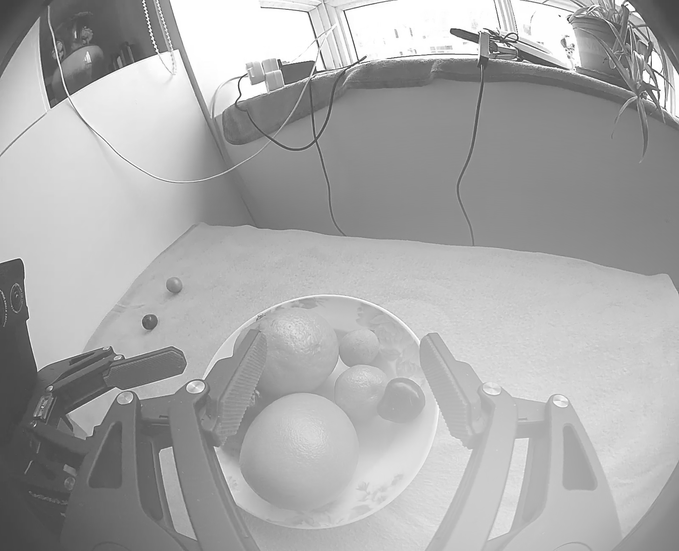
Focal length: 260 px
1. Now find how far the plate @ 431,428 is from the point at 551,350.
12.5 cm.
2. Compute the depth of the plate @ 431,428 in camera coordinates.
12.0 cm.
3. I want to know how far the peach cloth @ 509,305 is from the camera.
19.4 cm.
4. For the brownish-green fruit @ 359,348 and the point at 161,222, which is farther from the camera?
The point at 161,222.
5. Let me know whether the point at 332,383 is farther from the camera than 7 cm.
Yes.
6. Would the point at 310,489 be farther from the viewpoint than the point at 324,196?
No.
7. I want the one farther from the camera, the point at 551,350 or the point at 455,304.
The point at 455,304.
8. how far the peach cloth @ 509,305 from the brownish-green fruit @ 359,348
14.1 cm.
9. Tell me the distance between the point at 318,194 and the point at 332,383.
36.8 cm.
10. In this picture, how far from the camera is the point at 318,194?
47.1 cm.
